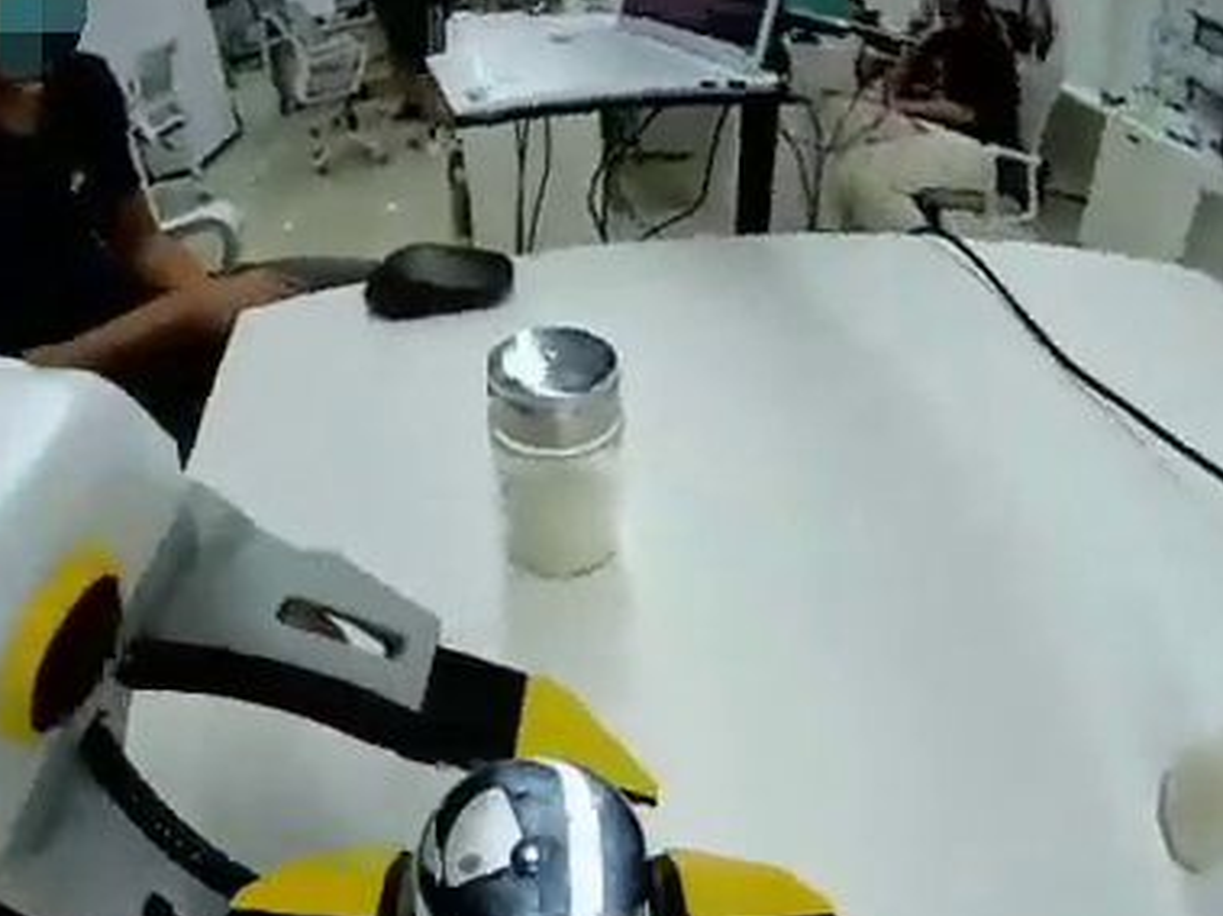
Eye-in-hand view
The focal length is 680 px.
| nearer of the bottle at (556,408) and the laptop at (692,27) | bottle |
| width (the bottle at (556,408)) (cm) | 4 |
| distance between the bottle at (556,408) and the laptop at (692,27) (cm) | 55 |
